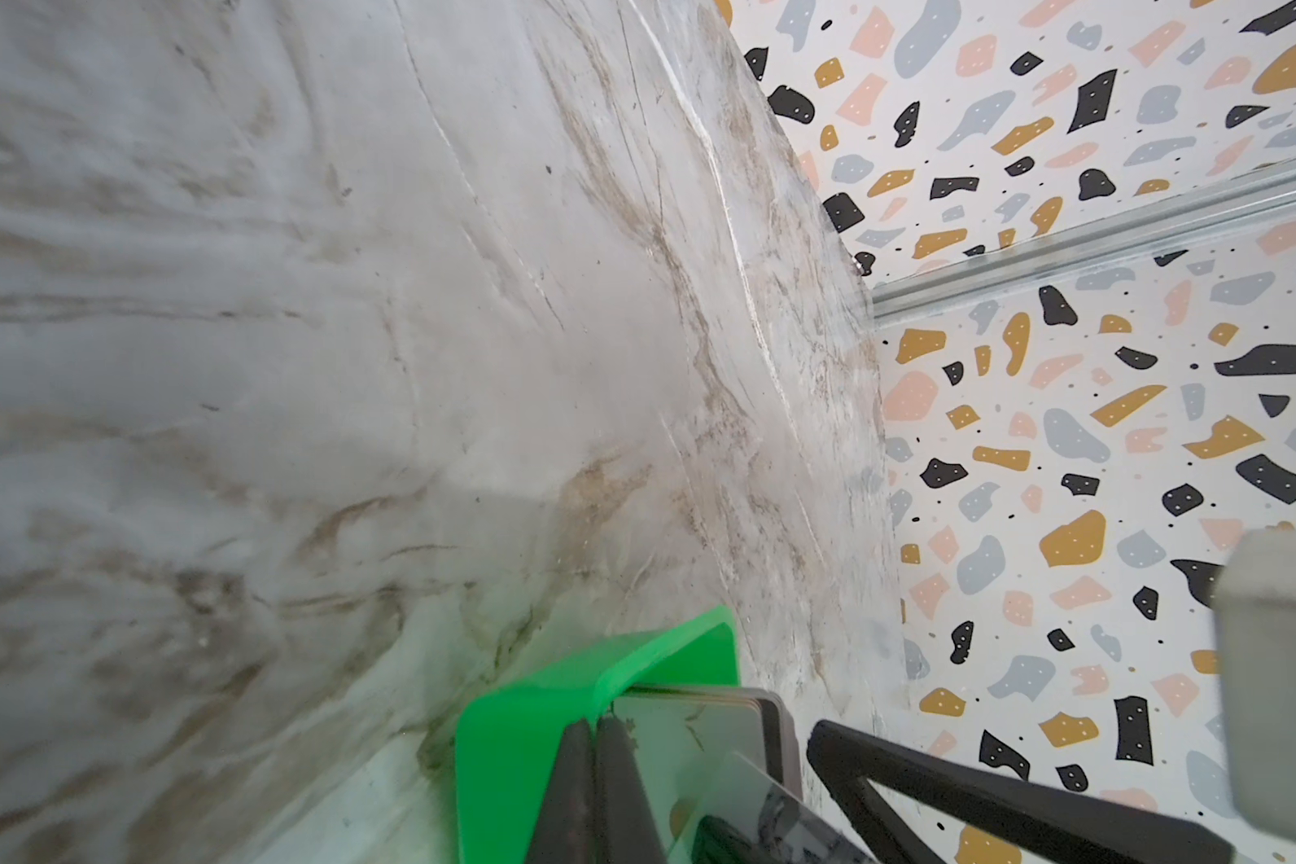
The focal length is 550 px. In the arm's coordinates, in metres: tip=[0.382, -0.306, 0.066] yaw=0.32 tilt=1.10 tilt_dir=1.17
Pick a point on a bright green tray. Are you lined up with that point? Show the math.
Bright green tray: at (512, 723)
Where the gripper would land if it went straight down: (415, 715)
Gap right in the picture ≈ 0.007 m
Gap up in the picture ≈ 0.001 m
Picture right, in the arm's axes = (cos(yaw), sin(yaw)) = (cos(0.32), sin(0.32)) = (0.949, 0.315)
Picture up, in the arm's axes = (-sin(yaw), cos(yaw)) = (-0.315, 0.949)
Move = gap right × picture right + gap up × picture up = 0.007 × (0.949, 0.315) + 0.001 × (-0.315, 0.949) = (0.006, 0.003) m
New position = tip + move = (0.382, -0.306) + (0.006, 0.003) = (0.388, -0.303) m
Distance to move = √(0.006² + 0.003²) = 0.007 m
Lined up (within 0.02 m)? 0.007 < 0.02, so yes
